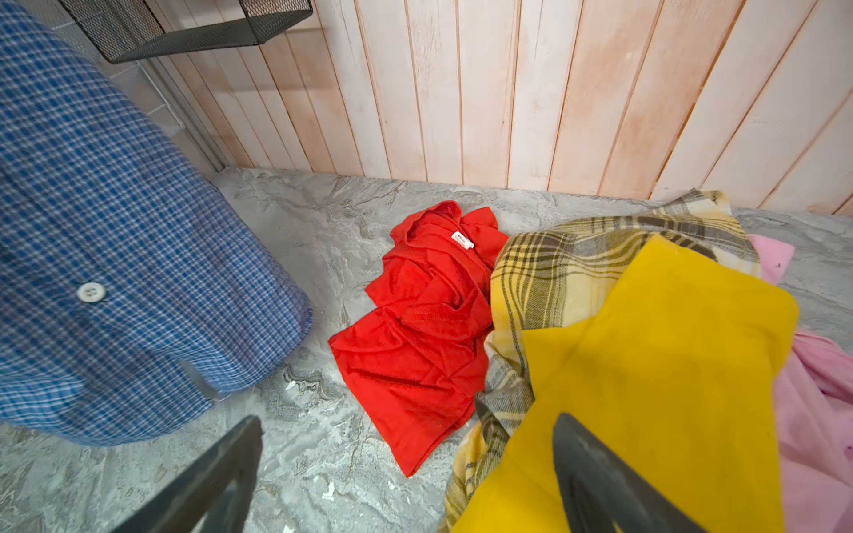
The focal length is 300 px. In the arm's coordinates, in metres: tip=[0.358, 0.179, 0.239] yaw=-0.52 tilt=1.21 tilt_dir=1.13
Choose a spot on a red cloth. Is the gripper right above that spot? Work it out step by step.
Red cloth: pixel (410, 356)
Where the gripper would land: (454, 498)
Gap right in the image ≈ -0.039 m
Gap up in the image ≈ 0.127 m
Image right, in the arm's axes = (cos(yaw), sin(yaw)) = (cos(-0.52), sin(-0.52)) = (0.868, -0.497)
Image up, in the arm's axes = (-sin(yaw), cos(yaw)) = (0.497, 0.868)
Move = gap right × image right + gap up × image up = -0.039 × (0.868, -0.497) + 0.127 × (0.497, 0.868) = (0.029, 0.130) m
Target = tip + move = (0.358, 0.179) + (0.029, 0.130) = (0.387, 0.309) m
Distance to move = √(0.029² + 0.130²) = 0.133 m
Lined up (within 0.02 m)? 0.133 ≥ 0.02, so no
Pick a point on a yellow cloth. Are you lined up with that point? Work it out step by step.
Yellow cloth: pixel (662, 372)
Where the gripper would land: (454, 498)
Gap right in the image ≈ 0.126 m
Gap up in the image ≈ 0.040 m
Image right, in the arm's axes = (cos(yaw), sin(yaw)) = (cos(-0.52), sin(-0.52)) = (0.868, -0.497)
Image up, in the arm's axes = (-sin(yaw), cos(yaw)) = (0.497, 0.868)
Move = gap right × image right + gap up × image up = 0.126 × (0.868, -0.497) + 0.040 × (0.497, 0.868) = (0.129, -0.028) m
Target = tip + move = (0.358, 0.179) + (0.129, -0.028) = (0.487, 0.151) m
Distance to move = √(0.129² + (-0.028)²) = 0.132 m
Lined up (within 0.02 m)? 0.132 ≥ 0.02, so no
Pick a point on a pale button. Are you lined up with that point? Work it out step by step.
Pale button: pixel (90, 293)
Where the gripper would land: (454, 498)
Gap right in the image ≈ -0.214 m
Gap up in the image ≈ 0.093 m
Image right, in the arm's axes = (cos(yaw), sin(yaw)) = (cos(-0.52), sin(-0.52)) = (0.868, -0.497)
Image up, in the arm's axes = (-sin(yaw), cos(yaw)) = (0.497, 0.868)
Move = gap right × image right + gap up × image up = -0.214 × (0.868, -0.497) + 0.093 × (0.497, 0.868) = (-0.140, 0.187) m
Target = tip + move = (0.358, 0.179) + (-0.140, 0.187) = (0.218, 0.366) m
Distance to move = √((-0.140)² + 0.187²) = 0.234 m
Lined up (within 0.02 m)? 0.234 ≥ 0.02, so no
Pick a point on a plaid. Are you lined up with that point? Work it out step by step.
Plaid: pixel (113, 215)
Where the gripper would land: (454, 498)
Gap right in the image ≈ -0.196 m
Gap up in the image ≈ 0.132 m
Image right, in the arm's axes = (cos(yaw), sin(yaw)) = (cos(-0.52), sin(-0.52)) = (0.868, -0.497)
Image up, in the arm's axes = (-sin(yaw), cos(yaw)) = (0.497, 0.868)
Move = gap right × image right + gap up × image up = -0.196 × (0.868, -0.497) + 0.132 × (0.497, 0.868) = (-0.105, 0.212) m
Target = tip + move = (0.358, 0.179) + (-0.105, 0.212) = (0.253, 0.391) m
Distance to move = √((-0.105)² + 0.212²) = 0.237 m
Lined up (within 0.02 m)? 0.237 ≥ 0.02, so no
